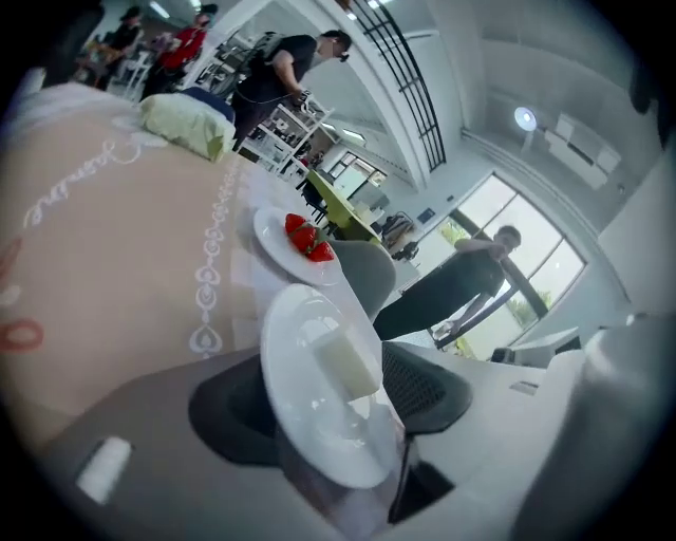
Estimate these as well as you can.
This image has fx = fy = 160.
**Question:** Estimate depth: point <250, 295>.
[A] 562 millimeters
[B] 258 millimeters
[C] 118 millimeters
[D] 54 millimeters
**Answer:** C

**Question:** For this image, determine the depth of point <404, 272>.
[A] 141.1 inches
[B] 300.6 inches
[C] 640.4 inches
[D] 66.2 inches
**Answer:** A

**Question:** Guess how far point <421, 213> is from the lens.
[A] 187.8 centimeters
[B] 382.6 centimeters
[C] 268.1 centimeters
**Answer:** B

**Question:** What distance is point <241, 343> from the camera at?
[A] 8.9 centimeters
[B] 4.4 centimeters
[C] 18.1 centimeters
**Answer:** A

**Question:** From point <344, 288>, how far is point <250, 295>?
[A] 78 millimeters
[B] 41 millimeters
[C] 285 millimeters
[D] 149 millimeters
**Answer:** D

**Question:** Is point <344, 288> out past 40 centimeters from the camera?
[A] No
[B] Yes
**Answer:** A

